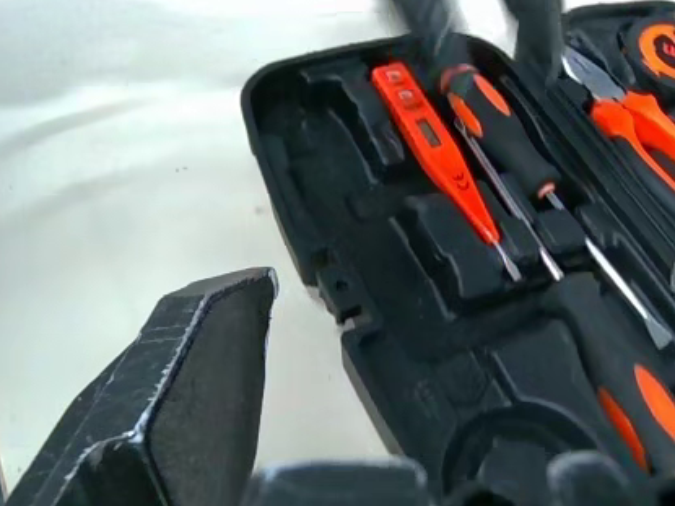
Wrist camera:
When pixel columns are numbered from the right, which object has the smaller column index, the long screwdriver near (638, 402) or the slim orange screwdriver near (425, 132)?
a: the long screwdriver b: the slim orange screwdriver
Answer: a
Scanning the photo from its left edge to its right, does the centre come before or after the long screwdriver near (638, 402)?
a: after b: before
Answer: b
